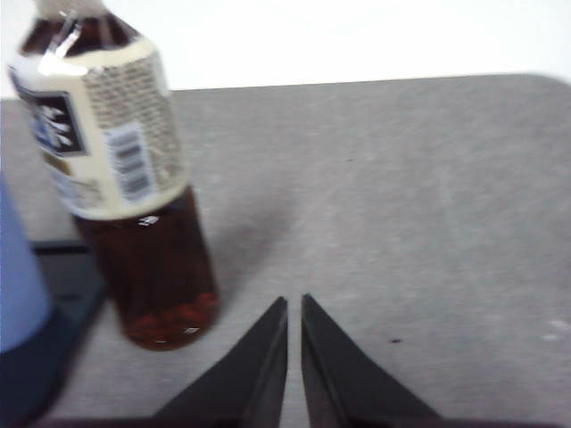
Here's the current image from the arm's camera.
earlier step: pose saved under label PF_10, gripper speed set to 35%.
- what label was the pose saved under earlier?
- the pose was saved under the label PF_10.
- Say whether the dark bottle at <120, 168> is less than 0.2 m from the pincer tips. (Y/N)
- Y
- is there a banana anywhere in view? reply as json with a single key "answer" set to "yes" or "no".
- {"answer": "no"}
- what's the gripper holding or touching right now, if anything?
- nothing, it's empty
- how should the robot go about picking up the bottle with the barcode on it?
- grip it firmly around the middle and keep it upright so it doesn't tip over.
